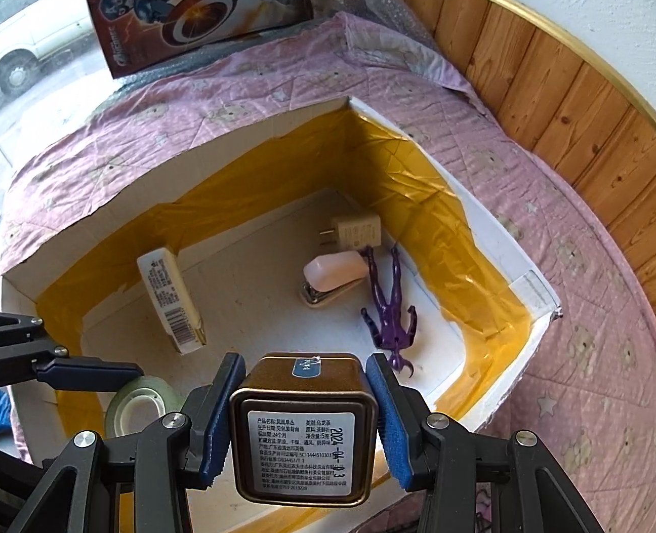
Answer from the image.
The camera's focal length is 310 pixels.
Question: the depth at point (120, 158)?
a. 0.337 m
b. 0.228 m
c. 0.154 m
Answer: a.

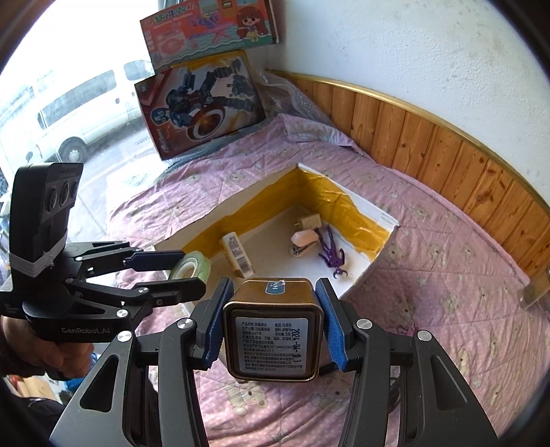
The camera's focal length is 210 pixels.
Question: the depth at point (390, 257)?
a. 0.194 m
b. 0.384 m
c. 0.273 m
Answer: b.

